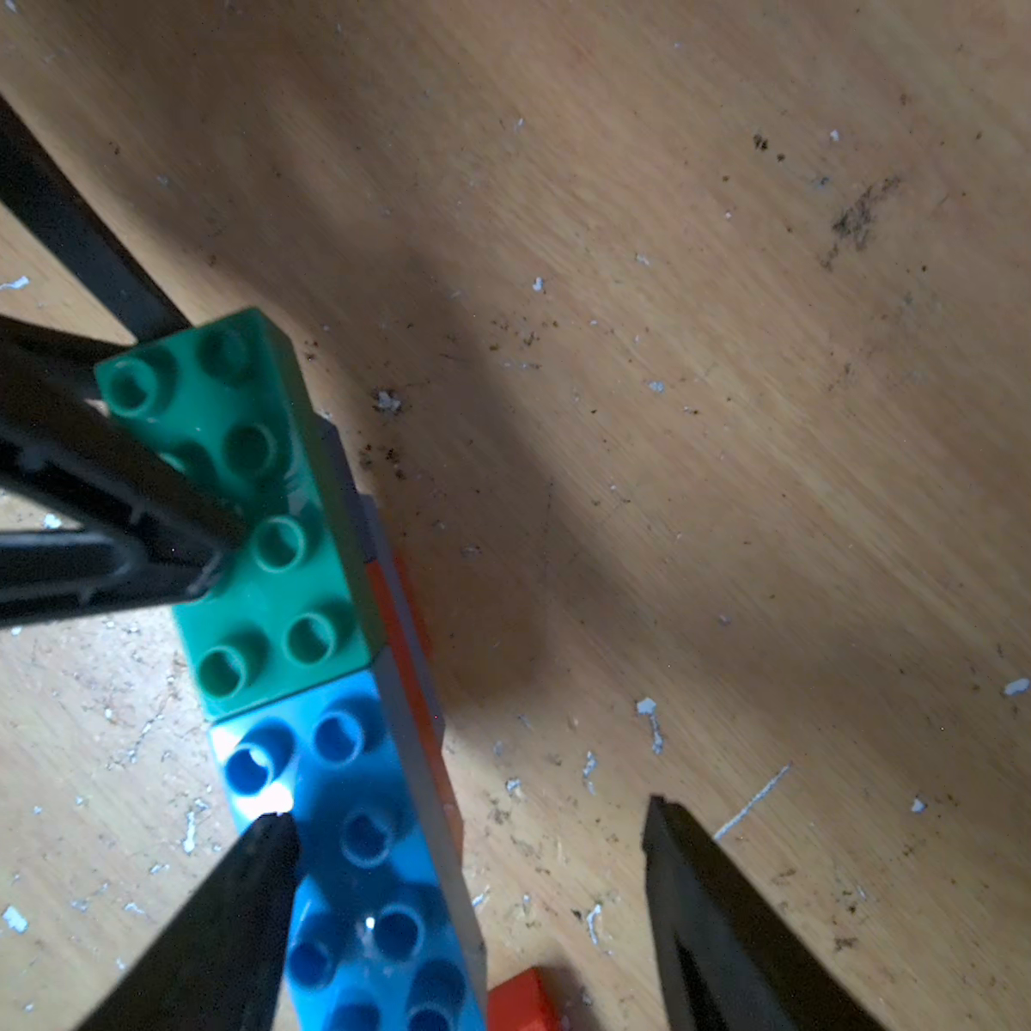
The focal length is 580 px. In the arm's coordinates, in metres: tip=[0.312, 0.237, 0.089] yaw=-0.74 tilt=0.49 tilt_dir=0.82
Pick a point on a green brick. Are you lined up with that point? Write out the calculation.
Green brick: at (203, 392)
Going straight down, the gripper lands at: (458, 698)
Error right in the picture: about -0.046 m
Error up in the picture: about 0.069 m
Picture right, in the arm's axes = (cos(yaw), sin(yaw)) = (cos(-0.74), sin(-0.74)) = (0.738, -0.674)
Picture up, in the arm's axes = (-sin(yaw), cos(yaw)) = (0.674, 0.738)
Move = error right * picture right + error up * picture up = -0.046 * (0.738, -0.674) + 0.069 * (0.674, 0.738) = (0.013, 0.082) m
New position = tip + move = (0.312, 0.237) + (0.013, 0.082) = (0.325, 0.319) m
Distance to move = sqrt(0.013^2 + 0.082^2) = 0.083 m
Lined up (within 0.02 m)? 0.083 >= 0.02, so no
